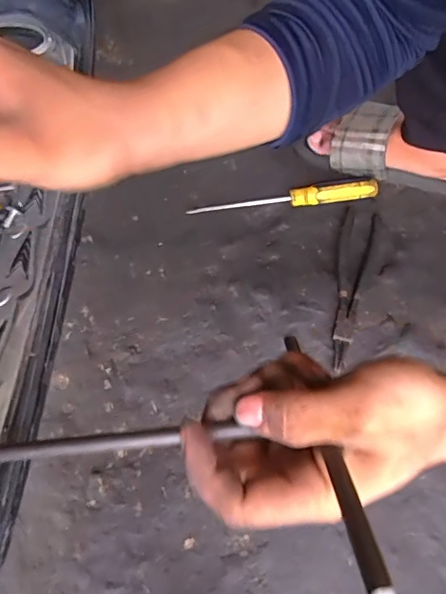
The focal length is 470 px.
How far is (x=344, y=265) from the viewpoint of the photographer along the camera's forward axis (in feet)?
1.990

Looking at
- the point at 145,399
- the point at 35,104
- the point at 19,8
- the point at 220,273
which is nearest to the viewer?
the point at 35,104

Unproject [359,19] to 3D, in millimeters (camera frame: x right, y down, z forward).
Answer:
(94, -190, 316)

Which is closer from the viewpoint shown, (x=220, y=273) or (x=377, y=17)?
(x=377, y=17)

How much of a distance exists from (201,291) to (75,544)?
30.9 cm

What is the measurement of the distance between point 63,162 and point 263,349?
15.81 inches

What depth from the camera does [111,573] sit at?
1.569 ft

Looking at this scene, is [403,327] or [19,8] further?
[403,327]

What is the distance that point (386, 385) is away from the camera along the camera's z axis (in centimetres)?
20.9

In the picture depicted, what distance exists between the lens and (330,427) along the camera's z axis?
201mm

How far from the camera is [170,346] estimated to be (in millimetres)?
574

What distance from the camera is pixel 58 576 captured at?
0.479 meters

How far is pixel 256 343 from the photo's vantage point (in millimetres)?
574

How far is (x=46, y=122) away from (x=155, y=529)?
0.434m

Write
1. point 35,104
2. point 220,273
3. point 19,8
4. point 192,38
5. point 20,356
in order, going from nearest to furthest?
point 35,104, point 20,356, point 19,8, point 220,273, point 192,38

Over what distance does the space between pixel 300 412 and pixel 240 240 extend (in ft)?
1.432

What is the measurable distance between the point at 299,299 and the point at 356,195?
164 millimetres

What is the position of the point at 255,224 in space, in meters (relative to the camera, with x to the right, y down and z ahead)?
(0.045, -0.098, 0.633)

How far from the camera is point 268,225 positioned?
63.2cm

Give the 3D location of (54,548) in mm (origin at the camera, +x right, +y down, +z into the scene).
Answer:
(-173, 258, 489)

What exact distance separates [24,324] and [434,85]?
45.3 centimetres

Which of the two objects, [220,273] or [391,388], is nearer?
[391,388]

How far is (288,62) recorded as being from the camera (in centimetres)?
29.0
